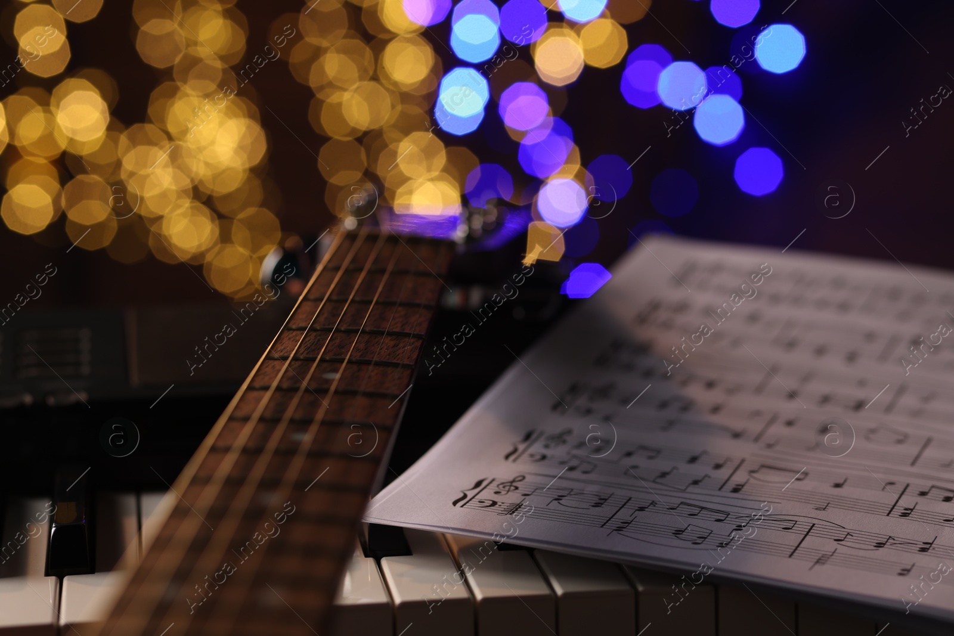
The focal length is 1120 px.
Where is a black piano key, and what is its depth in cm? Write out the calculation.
Pixel: (71, 524)
Edge pixels: (70, 574), (74, 467)
Size in pixels = sqrt((74 - 70)^2 + (574 - 467)^2) = 107 px
True size: about 5.5 cm
Depth = focal length * true size / size in pixels = 1120 * 5.5 / 107 = 57.6 cm
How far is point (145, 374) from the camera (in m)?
0.633
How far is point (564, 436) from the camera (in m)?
0.624
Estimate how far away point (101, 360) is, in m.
0.640
